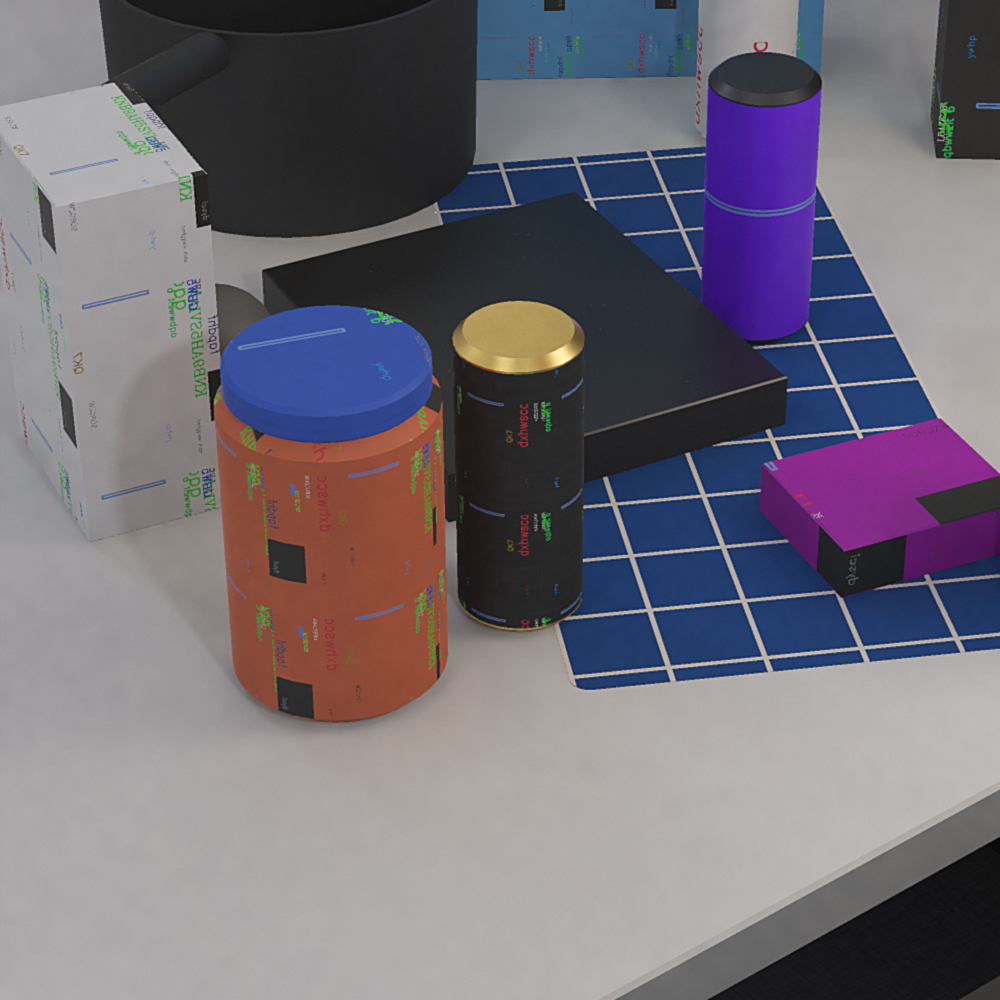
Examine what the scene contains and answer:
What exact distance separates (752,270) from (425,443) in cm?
32.1

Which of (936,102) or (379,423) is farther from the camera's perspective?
(936,102)

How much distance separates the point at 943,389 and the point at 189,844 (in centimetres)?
46.2

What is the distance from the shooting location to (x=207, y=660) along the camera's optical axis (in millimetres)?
1215

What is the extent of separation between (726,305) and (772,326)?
0.024m

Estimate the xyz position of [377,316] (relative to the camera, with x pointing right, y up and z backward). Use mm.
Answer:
(-48, 72, -1153)

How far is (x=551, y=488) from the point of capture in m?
1.187

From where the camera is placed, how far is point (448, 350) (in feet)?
4.490

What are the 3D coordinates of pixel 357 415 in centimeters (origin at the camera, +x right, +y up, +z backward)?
(-5.3, 3.2, -109.8)

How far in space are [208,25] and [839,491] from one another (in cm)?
55.0

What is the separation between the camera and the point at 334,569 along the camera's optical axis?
1130 mm

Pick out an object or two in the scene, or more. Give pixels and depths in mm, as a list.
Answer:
- jar [333, 512]: 1116 mm
- can [519, 464]: 1177 mm

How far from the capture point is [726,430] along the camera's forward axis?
134.5cm

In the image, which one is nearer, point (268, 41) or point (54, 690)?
point (54, 690)

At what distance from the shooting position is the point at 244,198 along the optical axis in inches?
59.25

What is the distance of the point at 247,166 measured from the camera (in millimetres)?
1493

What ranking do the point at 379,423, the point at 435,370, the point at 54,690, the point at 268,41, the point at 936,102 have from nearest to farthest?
the point at 379,423 < the point at 54,690 < the point at 435,370 < the point at 268,41 < the point at 936,102

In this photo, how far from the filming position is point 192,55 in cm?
142.4
